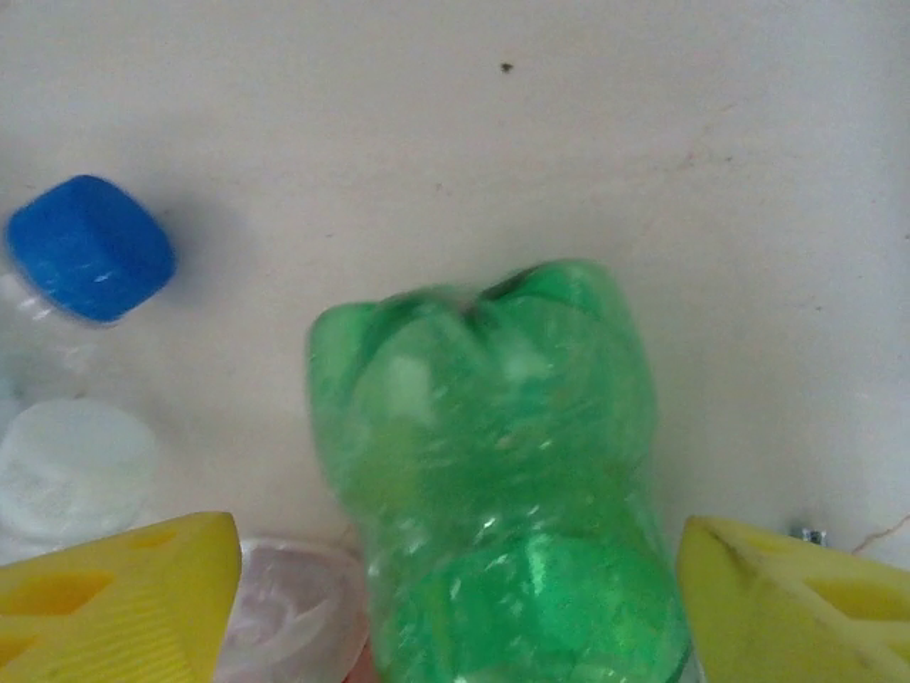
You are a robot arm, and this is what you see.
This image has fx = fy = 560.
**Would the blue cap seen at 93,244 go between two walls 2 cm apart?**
nope

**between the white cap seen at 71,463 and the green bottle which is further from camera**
the white cap

